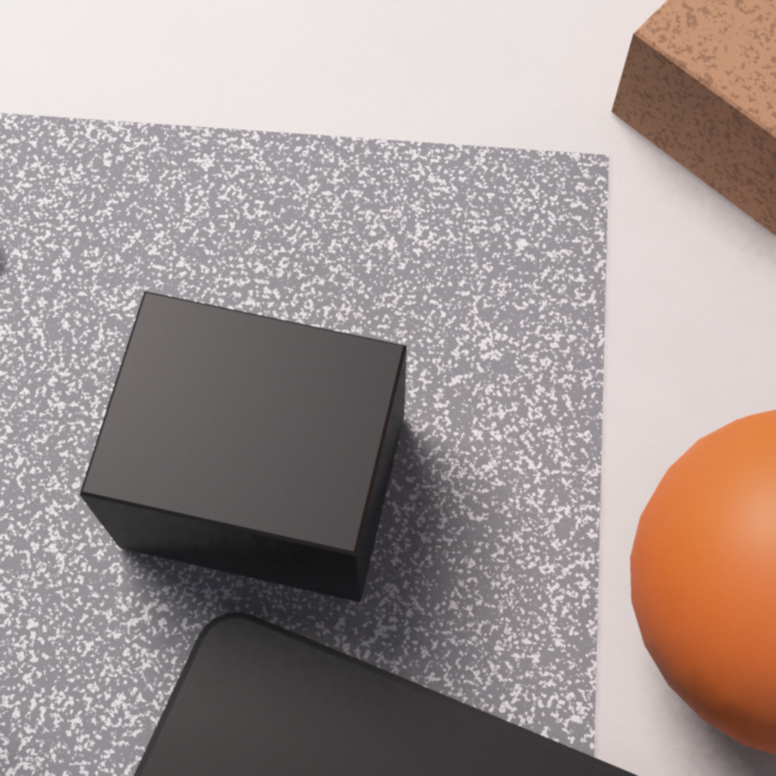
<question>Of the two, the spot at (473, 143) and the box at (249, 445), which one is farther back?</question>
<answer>the spot at (473, 143)</answer>
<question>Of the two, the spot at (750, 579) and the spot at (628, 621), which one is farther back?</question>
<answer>the spot at (628, 621)</answer>
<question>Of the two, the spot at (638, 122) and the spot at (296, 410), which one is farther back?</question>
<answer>the spot at (638, 122)</answer>
